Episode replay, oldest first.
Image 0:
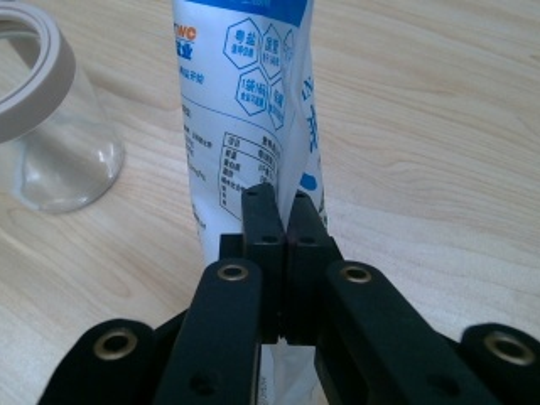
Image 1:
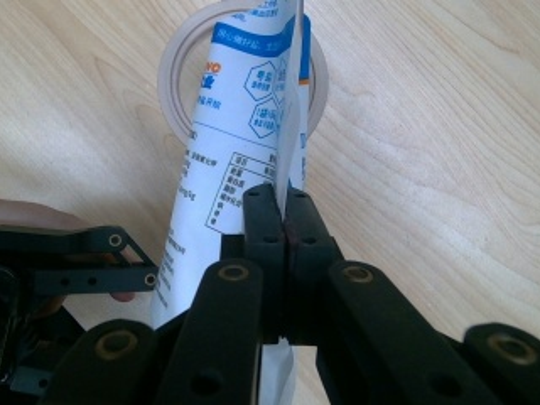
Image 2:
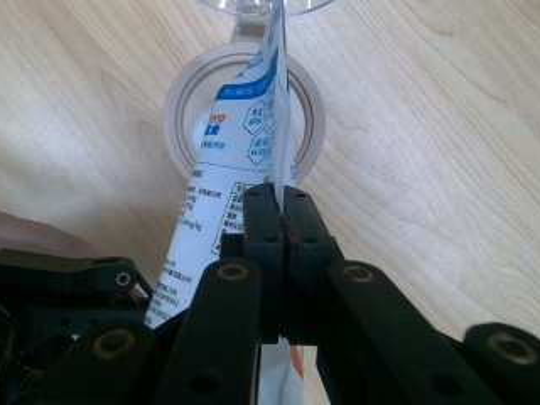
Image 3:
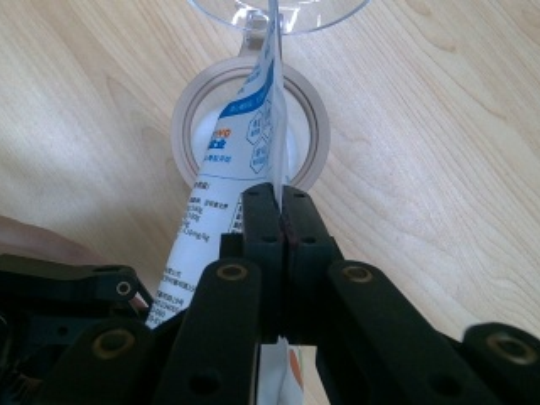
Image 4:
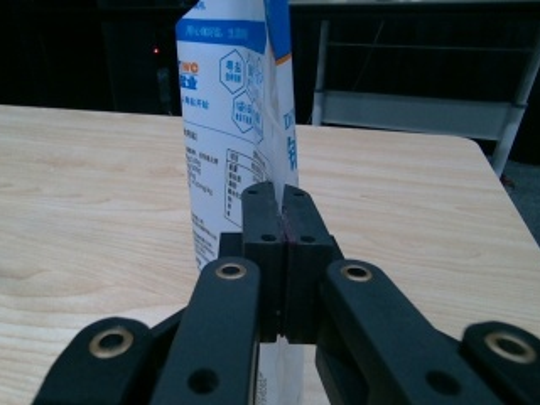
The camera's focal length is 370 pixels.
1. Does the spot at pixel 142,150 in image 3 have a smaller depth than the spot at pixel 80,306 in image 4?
No
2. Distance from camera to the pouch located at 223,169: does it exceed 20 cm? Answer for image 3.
No
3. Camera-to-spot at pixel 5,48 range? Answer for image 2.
25.3 cm
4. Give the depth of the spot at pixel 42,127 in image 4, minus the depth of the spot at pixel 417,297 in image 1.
22.5 cm
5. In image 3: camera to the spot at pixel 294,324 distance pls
8.6 cm
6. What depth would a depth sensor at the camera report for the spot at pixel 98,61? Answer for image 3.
26.1 cm
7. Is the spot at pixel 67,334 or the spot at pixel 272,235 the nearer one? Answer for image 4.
The spot at pixel 272,235
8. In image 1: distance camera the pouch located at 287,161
11.0 cm
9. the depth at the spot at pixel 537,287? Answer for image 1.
27.5 cm
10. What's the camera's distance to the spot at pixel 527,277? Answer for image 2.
29.1 cm
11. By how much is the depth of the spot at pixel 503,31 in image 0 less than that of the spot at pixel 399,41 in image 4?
119.8 cm
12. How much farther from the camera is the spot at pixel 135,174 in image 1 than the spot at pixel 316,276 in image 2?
17.5 cm
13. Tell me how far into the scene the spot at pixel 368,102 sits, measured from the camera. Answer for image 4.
155.6 cm
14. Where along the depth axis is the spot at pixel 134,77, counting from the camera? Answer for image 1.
25.6 cm
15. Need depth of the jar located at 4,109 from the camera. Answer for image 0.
14.6 cm
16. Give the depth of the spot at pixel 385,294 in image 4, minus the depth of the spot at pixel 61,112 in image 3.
-19.1 cm
